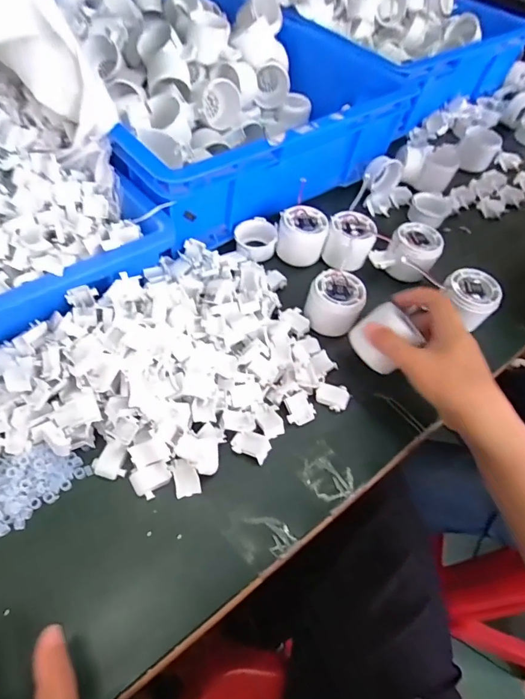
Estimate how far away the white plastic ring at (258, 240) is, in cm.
53.1
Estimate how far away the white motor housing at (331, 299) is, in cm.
46.0
